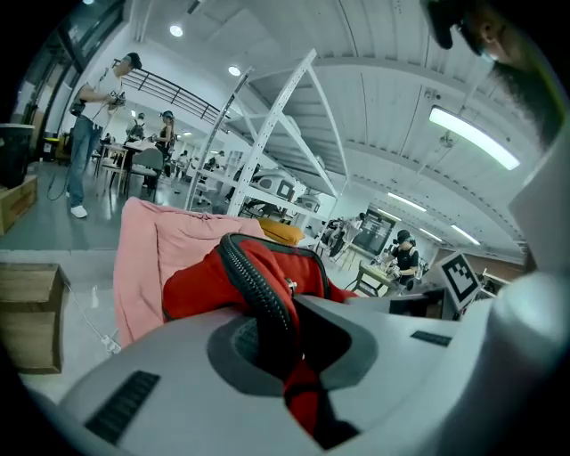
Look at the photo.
Please report the distance between the lens and the spot at pixel column 356, row 187. Round it.
14 ft
How much is the distance from the spot at pixel column 310, row 159 to the red backpack near column 200, row 286? Round it.
3 ft
Which is farther from the spot the photo was taken from, the spot at pixel column 329, row 259 or the red backpack near column 200, row 286?
the spot at pixel column 329, row 259
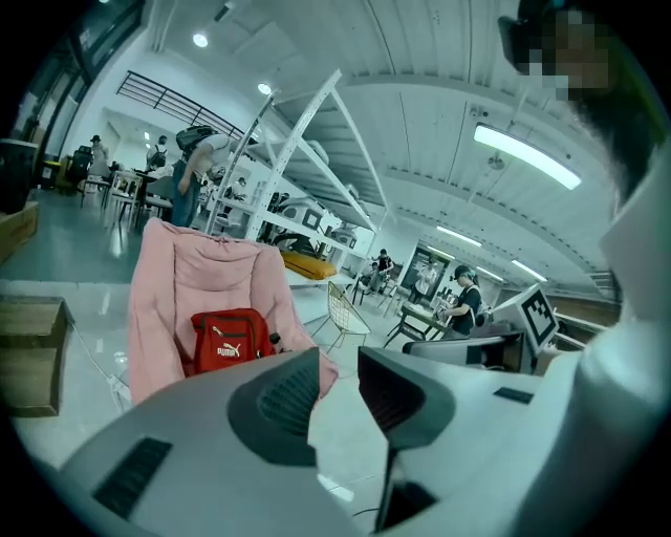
Please report the distance between the lens and the spot at pixel column 421, row 198. Round it.
10 ft
How much is the distance from the spot at pixel column 450, row 163 to the backpack near column 226, row 341? Round it.
10 ft
Which is farther from the spot the photo was taken from, the spot at pixel column 397, row 228 or the backpack near column 226, row 341?
the spot at pixel column 397, row 228
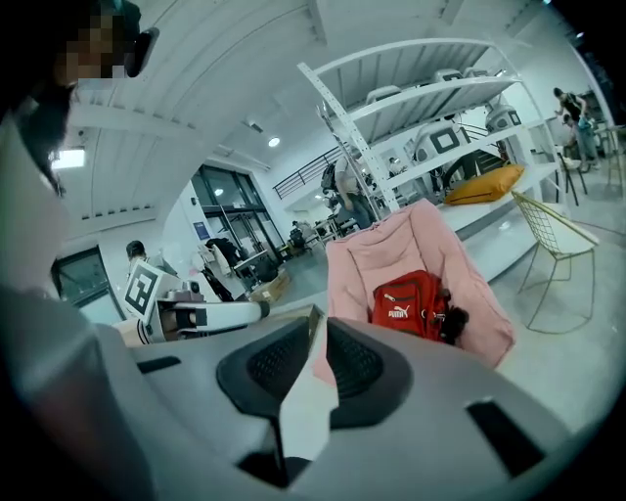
Please report the distance between the lens and the spot at pixel column 300, row 165. Round it.
20 ft
How much is the distance from the backpack near column 410, row 301 to the spot at pixel column 228, row 213? Round it.
17 ft
Which is farther from the spot the photo was taken from, the backpack near column 410, row 301 or the spot at pixel column 383, row 294?
the spot at pixel column 383, row 294
